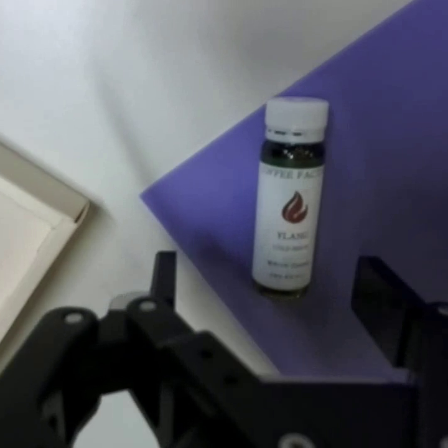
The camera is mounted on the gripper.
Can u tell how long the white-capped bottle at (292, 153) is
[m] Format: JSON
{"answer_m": 0.084}
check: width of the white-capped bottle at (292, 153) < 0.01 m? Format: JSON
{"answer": false}
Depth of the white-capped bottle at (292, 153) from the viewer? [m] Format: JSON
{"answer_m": 0.172}
